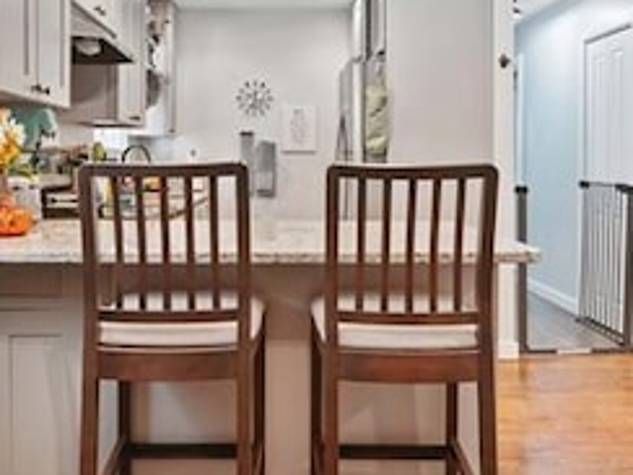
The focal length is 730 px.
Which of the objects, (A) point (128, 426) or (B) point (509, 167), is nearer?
(A) point (128, 426)

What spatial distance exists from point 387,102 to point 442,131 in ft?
1.24

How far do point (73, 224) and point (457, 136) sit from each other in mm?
2529

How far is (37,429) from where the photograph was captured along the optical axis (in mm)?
2308

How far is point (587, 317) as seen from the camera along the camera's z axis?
553 centimetres

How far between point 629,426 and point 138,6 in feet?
11.8

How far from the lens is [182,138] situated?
261 inches

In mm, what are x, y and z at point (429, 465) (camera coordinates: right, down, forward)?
(336, 678, 2322)

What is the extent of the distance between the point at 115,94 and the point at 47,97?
4.84 feet

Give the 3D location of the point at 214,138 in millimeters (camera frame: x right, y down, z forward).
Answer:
(-949, -925, 6603)

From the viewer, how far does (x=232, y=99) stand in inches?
258

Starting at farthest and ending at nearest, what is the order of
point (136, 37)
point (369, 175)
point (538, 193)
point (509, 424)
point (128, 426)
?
point (538, 193)
point (136, 37)
point (509, 424)
point (128, 426)
point (369, 175)

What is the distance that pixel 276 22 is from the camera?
6.50m

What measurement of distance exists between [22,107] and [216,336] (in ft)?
6.98

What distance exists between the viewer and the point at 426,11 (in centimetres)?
439

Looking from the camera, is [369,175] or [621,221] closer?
[369,175]

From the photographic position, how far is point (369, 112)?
15.7 feet

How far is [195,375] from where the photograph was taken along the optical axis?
1.74 meters

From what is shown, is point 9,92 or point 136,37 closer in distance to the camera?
point 9,92

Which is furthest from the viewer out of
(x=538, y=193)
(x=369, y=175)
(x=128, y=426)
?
(x=538, y=193)

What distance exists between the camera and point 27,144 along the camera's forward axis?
132 inches

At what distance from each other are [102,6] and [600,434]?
306 cm

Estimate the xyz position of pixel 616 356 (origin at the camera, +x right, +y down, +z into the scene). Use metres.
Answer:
(1.80, 0.69, 4.59)
